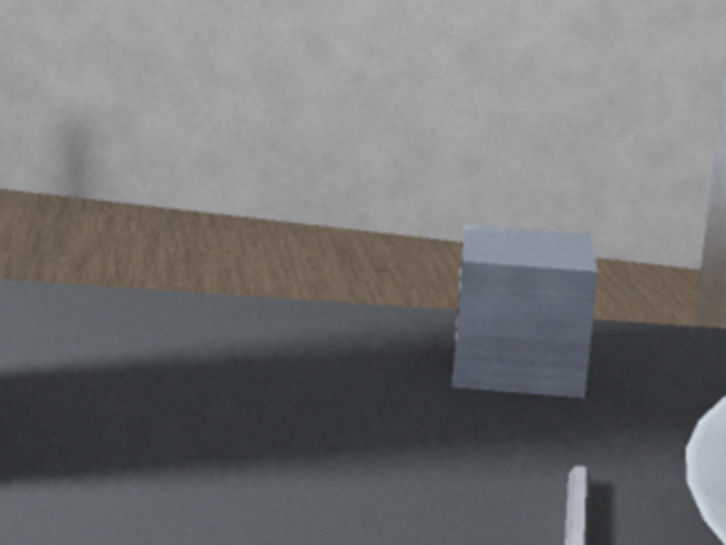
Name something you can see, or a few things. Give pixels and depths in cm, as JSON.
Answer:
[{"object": "block", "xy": [524, 311], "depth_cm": 53.9}]

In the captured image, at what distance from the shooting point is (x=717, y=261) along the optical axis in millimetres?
2175

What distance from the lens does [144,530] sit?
43.9 cm

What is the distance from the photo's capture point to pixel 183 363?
555mm

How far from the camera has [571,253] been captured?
21.67 inches
